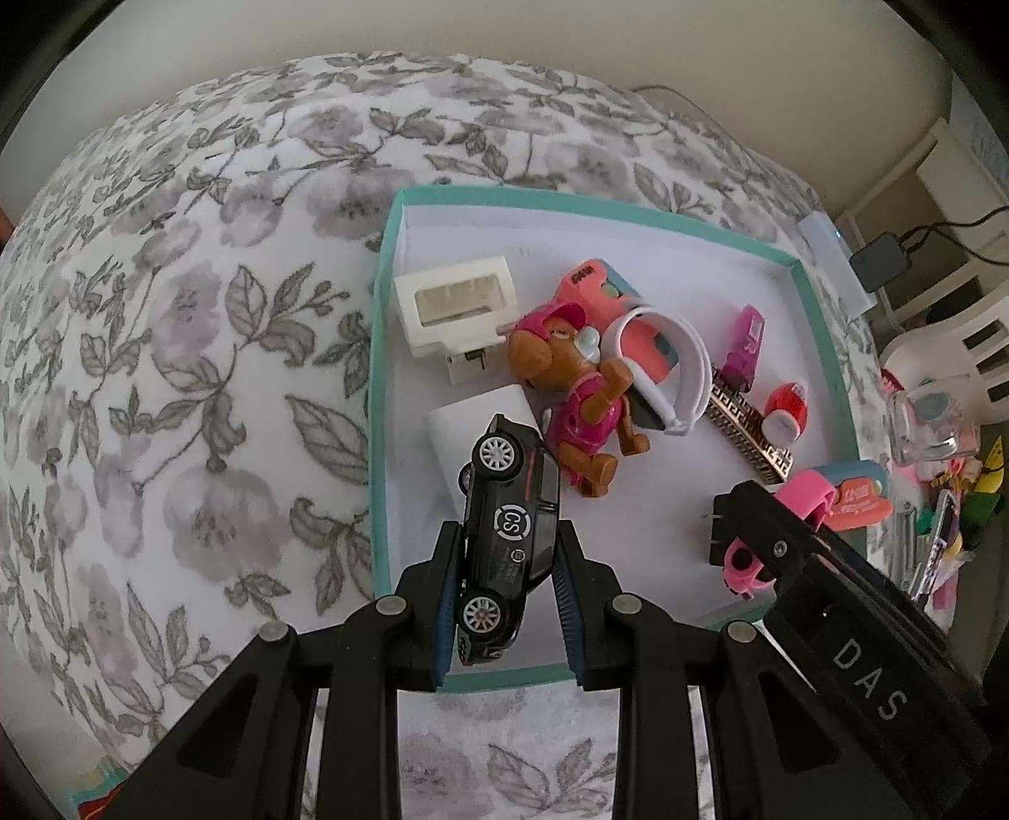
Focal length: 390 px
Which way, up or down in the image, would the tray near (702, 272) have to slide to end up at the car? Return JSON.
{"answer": "down"}
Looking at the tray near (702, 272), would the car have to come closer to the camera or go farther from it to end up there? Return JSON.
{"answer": "farther"}
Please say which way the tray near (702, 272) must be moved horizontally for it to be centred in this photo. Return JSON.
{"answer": "left"}
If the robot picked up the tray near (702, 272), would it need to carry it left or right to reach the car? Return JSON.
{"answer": "left"}
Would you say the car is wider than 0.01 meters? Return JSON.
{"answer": true}
